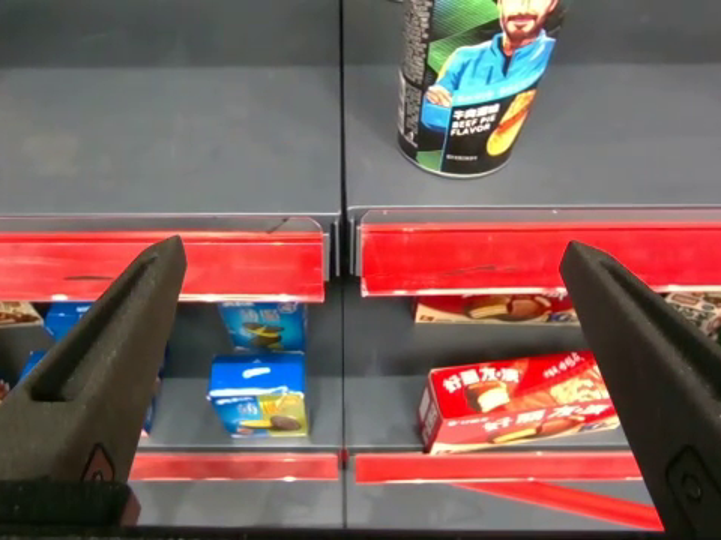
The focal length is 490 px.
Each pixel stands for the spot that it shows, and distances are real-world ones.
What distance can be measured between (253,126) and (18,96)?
0.16m

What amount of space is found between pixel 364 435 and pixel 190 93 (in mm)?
422

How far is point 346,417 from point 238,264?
0.38 metres

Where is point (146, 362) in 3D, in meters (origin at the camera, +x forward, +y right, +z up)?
(0.096, -0.043, -0.018)

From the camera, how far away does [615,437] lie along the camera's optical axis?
581mm

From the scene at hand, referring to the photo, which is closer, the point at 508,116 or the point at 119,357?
the point at 119,357

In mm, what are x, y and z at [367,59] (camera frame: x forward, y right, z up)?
(344, 4, 148)

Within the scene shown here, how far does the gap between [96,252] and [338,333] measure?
1.409 feet

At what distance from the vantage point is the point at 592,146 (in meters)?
0.30

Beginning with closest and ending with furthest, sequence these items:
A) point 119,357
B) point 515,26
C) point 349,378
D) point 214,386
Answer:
point 119,357 → point 515,26 → point 214,386 → point 349,378

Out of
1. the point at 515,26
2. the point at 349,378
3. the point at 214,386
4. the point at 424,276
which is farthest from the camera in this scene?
the point at 349,378

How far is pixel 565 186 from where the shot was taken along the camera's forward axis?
0.911ft

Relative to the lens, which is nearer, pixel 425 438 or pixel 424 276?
pixel 424 276

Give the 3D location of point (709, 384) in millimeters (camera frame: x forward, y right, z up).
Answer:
(84, 58, -19)

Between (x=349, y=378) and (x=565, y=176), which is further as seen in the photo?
(x=349, y=378)

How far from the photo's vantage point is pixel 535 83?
0.799 ft

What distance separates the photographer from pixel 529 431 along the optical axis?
547 millimetres

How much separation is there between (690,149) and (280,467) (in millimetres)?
489

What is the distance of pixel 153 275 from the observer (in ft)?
0.34

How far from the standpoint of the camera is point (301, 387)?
0.47 m

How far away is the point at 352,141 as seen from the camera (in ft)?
0.96

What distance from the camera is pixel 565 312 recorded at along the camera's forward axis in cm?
64.6
